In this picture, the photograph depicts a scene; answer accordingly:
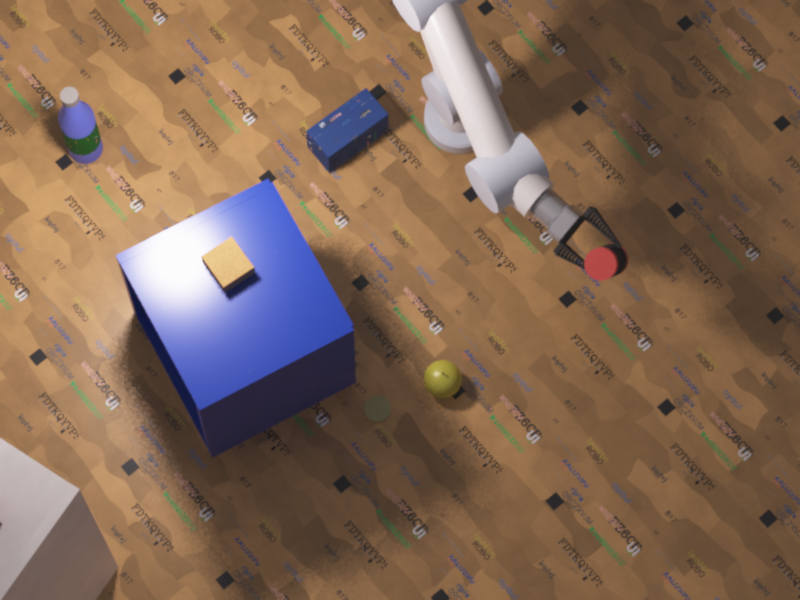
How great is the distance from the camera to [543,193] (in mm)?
3877

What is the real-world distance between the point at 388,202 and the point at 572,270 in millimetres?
335

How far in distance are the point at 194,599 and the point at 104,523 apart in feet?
0.64

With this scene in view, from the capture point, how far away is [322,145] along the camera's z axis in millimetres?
4100

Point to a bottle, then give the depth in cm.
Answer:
(79, 128), 402.8 cm

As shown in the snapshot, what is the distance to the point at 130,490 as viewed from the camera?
157.03 inches

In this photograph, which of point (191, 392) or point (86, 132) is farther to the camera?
point (86, 132)

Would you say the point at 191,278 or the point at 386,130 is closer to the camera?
the point at 191,278

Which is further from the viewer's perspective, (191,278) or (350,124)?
(350,124)

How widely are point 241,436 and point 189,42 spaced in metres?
0.73

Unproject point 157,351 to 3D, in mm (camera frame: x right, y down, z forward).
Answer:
(-404, 86, 4047)

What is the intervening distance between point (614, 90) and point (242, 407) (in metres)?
0.90

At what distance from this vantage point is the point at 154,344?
4.05 metres

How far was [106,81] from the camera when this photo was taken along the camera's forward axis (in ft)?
13.83

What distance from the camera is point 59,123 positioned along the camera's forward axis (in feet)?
13.26

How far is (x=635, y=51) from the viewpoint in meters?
4.24

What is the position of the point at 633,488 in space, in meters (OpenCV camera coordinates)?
(0.385, 0.310, 3.995)

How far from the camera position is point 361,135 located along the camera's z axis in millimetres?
4114
